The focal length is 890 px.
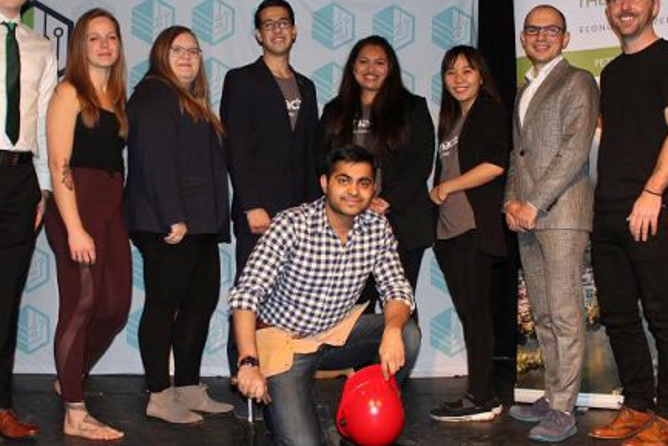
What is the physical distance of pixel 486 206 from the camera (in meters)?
3.85

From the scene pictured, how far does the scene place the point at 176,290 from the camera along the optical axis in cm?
365

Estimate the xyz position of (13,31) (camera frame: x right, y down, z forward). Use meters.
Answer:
(-1.20, -0.72, 3.24)

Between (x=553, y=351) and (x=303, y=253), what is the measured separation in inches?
46.1

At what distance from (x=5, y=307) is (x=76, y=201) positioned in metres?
0.47

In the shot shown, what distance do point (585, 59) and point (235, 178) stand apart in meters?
1.79

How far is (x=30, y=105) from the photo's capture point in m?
3.28

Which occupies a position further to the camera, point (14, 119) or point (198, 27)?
point (198, 27)

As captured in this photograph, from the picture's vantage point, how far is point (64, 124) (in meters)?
3.31

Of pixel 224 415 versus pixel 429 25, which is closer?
pixel 224 415

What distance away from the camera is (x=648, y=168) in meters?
3.35

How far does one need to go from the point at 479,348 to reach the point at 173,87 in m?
1.70

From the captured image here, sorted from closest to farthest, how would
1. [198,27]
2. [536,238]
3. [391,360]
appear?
[391,360], [536,238], [198,27]

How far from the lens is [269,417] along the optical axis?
10.4ft

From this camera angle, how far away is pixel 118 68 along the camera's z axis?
353 centimetres

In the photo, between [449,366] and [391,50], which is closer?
[391,50]

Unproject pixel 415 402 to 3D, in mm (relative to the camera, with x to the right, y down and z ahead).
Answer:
(382, 839, 4244)

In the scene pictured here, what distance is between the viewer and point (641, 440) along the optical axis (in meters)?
3.34

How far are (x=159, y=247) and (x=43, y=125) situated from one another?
67 cm

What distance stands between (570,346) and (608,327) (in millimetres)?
168

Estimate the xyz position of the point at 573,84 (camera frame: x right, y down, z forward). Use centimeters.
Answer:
(95, -55, 355)

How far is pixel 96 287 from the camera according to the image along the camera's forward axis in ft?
11.0

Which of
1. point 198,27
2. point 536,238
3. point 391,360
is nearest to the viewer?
point 391,360
